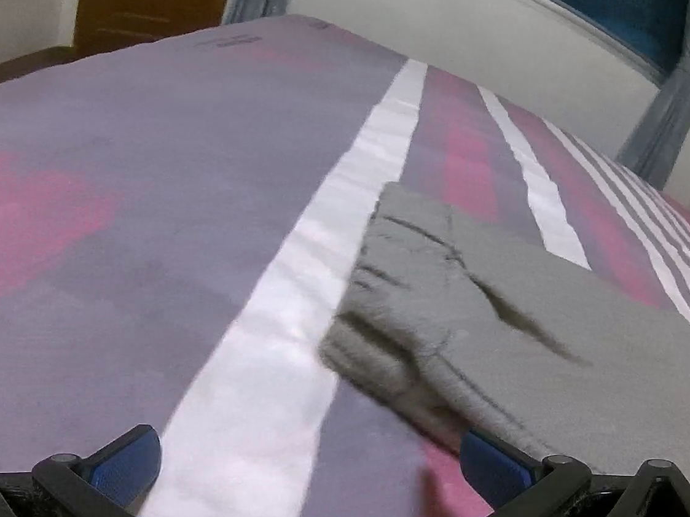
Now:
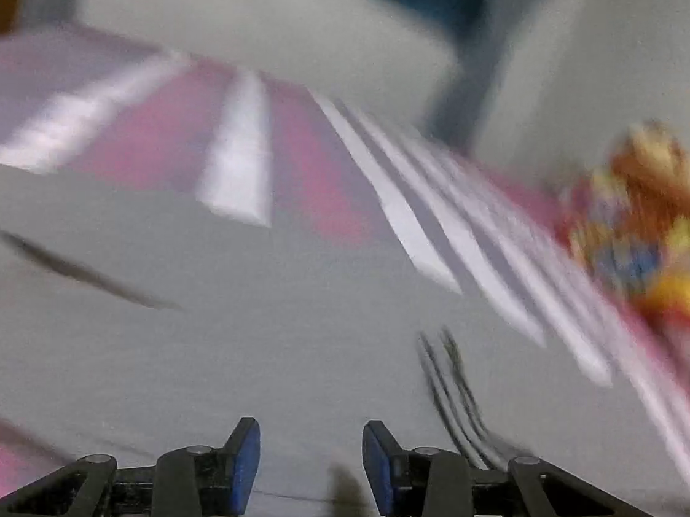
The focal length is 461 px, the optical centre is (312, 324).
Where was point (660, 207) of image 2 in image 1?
out of view
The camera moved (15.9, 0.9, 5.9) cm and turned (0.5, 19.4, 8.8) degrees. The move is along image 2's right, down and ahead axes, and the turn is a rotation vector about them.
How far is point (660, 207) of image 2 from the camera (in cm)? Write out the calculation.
Same point in image 1: out of view, so can't triangulate
Depth by eye ~ 75.6 cm
